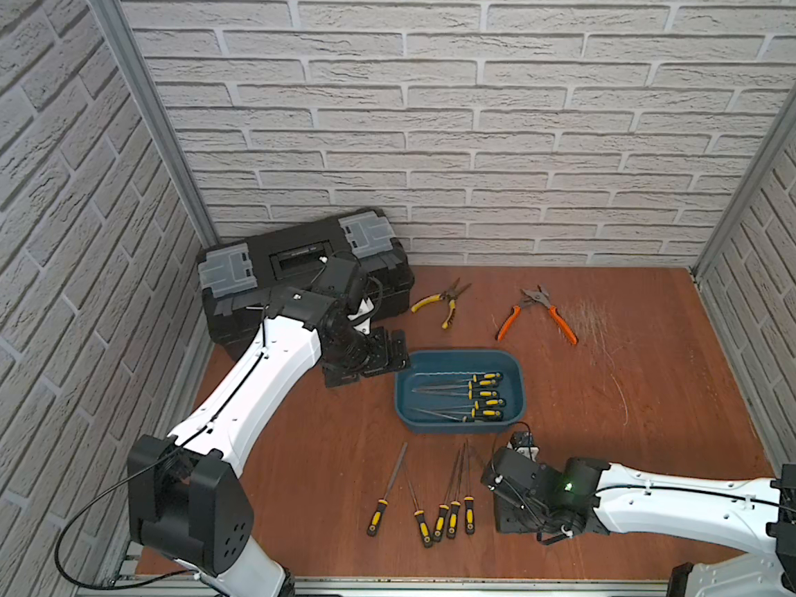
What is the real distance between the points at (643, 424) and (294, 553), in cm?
67.5
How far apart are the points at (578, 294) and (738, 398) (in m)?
0.391
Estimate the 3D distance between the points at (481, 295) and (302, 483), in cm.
56.8
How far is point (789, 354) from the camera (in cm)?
96.3
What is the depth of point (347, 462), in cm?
92.0
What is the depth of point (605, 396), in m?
1.008
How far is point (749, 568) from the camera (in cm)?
55.4
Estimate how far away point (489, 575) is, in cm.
80.5
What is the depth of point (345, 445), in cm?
94.3
